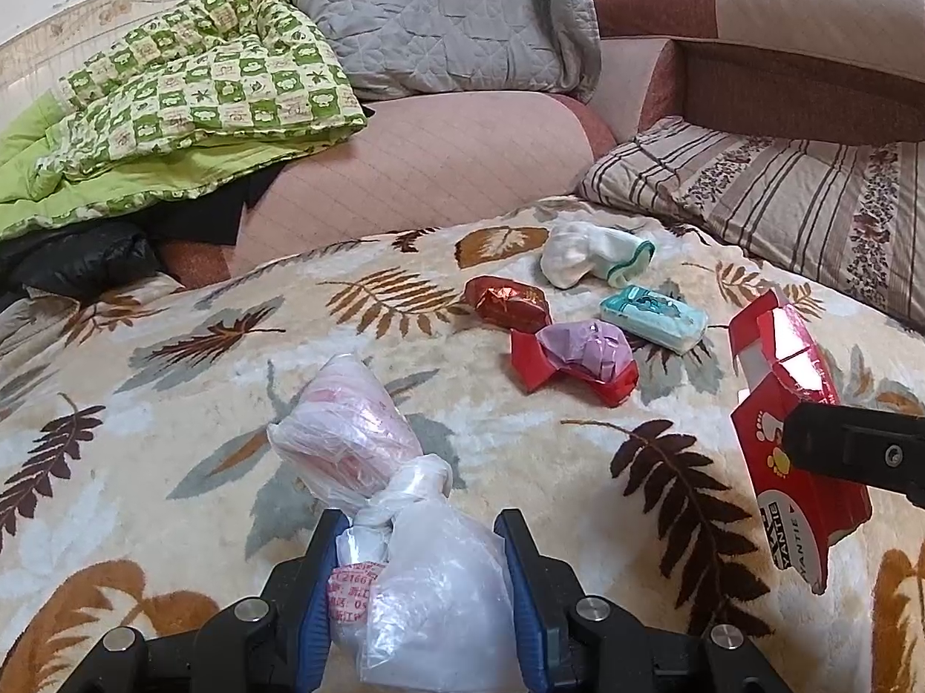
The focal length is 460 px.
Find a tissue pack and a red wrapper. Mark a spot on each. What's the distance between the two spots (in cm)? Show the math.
Tissue pack: at (652, 317), depth ≈ 29.9 cm
Red wrapper: at (508, 302), depth ≈ 31.8 cm
Offset in the image plane ≈ 10.7 cm
Depth offset = 31.8 − 29.9 = 1.9 cm
Straight-line distance = √(offset in the image plane² + depth offset²) = √(10.7² + 1.9²) = 10.9 cm
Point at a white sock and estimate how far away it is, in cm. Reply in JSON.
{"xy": [589, 254], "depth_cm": 37.0}
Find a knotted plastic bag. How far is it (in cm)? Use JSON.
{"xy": [404, 542], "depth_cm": 9.5}
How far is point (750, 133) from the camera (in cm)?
56.7
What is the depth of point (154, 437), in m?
0.257
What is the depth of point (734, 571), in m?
0.146
